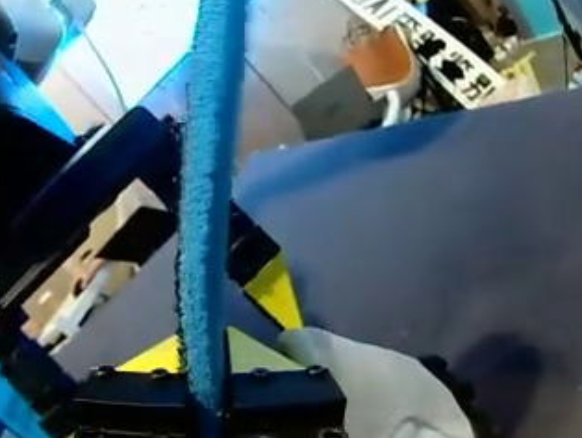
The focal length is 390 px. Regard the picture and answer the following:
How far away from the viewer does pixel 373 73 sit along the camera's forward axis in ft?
5.469

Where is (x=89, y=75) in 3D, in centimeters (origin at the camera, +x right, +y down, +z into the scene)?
(-111.0, -80.4, 188.3)

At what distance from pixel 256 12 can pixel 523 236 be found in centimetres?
209.7

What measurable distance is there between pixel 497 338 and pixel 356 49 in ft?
5.589

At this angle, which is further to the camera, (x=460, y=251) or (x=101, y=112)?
(x=101, y=112)

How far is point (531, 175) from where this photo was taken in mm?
256

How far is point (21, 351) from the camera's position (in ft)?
0.427

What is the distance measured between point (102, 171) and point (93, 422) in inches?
3.69

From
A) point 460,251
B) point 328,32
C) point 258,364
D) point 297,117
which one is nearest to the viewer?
point 258,364

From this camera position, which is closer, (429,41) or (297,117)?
(297,117)

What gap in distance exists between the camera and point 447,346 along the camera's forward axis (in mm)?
214

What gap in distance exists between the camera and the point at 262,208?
637 mm

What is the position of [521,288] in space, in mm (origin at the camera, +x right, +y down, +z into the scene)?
(139, 43, 202)

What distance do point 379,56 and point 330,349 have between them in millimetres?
1769

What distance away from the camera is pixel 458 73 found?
6.109 feet

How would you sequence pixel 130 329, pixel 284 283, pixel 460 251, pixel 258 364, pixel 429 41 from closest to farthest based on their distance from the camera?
1. pixel 258 364
2. pixel 284 283
3. pixel 460 251
4. pixel 130 329
5. pixel 429 41

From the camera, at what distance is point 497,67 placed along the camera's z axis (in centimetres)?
201.4

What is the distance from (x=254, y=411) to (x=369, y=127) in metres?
1.502

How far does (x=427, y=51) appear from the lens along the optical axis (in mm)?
1929

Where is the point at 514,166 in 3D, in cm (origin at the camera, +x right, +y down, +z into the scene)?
(18.2, -3.6, 27.8)

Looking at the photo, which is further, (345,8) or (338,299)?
(345,8)

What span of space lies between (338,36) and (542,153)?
2.142m

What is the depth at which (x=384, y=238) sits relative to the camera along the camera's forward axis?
0.346 m
